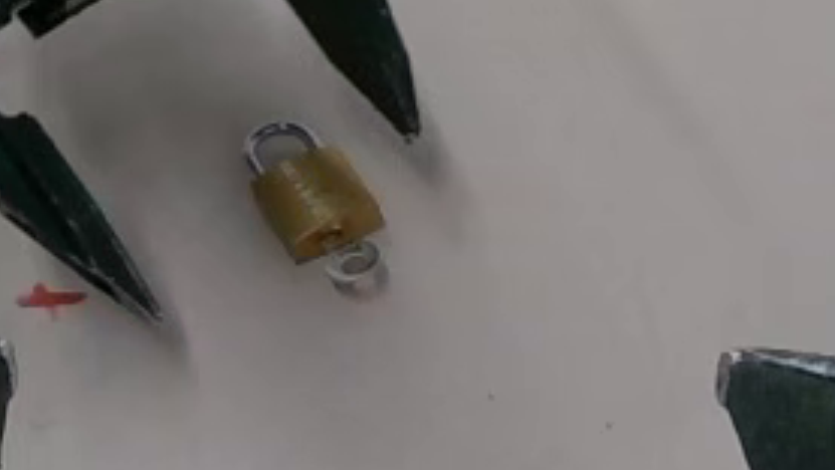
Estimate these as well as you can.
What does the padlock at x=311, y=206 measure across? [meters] 0.023 meters
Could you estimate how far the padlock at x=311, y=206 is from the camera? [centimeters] 26.9 centimeters
